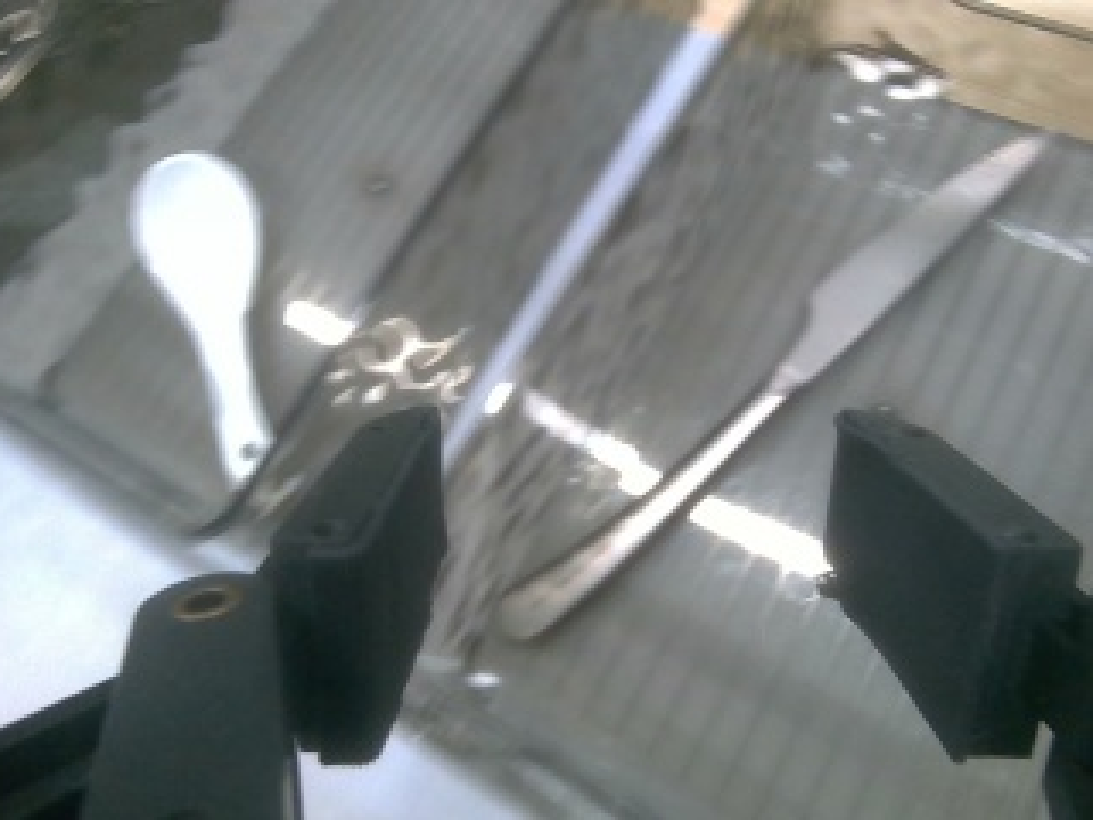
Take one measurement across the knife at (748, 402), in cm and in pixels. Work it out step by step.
True size ≈ 22.5 cm
Endpoints: (513, 638), (1003, 147)
Apparent size = √((1003 − 513)² + (638 − 147)²) = 694 px
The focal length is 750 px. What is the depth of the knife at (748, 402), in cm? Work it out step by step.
Depth = focal length × true size ÷ apparent size = 750 × 22.5 ÷ 694 = 24.3 cm
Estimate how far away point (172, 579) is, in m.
0.241
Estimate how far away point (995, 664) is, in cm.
7.1
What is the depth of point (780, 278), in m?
0.244
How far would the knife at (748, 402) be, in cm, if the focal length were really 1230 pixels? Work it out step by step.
Depth = focal length × true size ÷ apparent size = 1230 × 22.5 ÷ 694 = 39.9 cm
